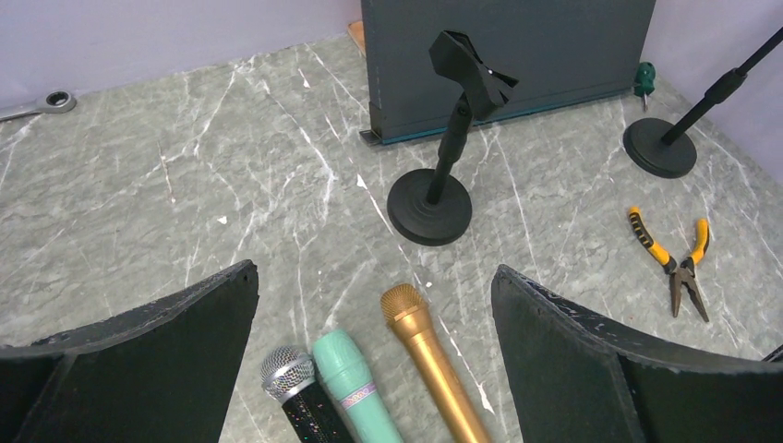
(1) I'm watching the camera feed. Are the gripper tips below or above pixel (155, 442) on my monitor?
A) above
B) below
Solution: A
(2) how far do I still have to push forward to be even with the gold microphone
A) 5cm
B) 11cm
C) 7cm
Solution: B
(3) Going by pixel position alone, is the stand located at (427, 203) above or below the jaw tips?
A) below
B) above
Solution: B
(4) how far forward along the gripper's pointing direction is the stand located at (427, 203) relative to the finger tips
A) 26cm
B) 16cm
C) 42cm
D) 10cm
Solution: A
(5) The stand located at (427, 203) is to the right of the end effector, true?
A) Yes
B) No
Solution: A
